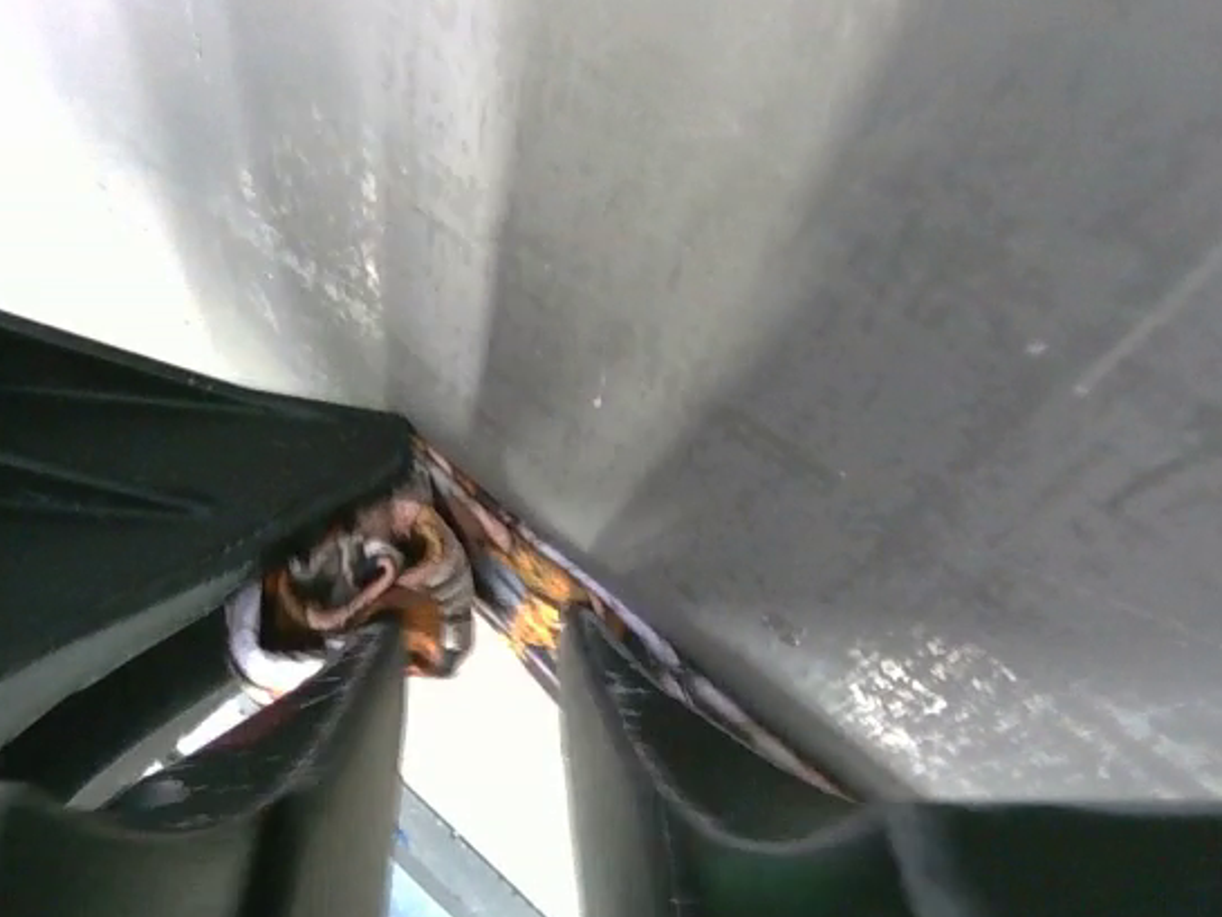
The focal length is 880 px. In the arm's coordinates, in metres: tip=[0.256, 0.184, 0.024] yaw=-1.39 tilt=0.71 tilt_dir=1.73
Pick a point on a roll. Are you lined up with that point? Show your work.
Roll: at (362, 577)
Where the gripper would land if it went straight down: (533, 576)
Gap right in the image: about -0.020 m
Gap up in the image: about 0.004 m
Image right, in the arm's axes = (cos(yaw), sin(yaw)) = (cos(-1.39), sin(-1.39)) = (0.180, -0.984)
Image up, in the arm's axes = (-sin(yaw), cos(yaw)) = (0.984, 0.180)
Move = gap right * image right + gap up * image up = -0.020 * (0.180, -0.984) + 0.004 * (0.984, 0.180) = (0.000, 0.020) m
Goal = tip + move = (0.256, 0.184) + (0.000, 0.020) = (0.256, 0.204) m
Length of the move = sqrt(0.000^2 + 0.020^2) = 0.02000 m
Lined up (within 0.02 m)? 0.02000 >= 0.02, so no
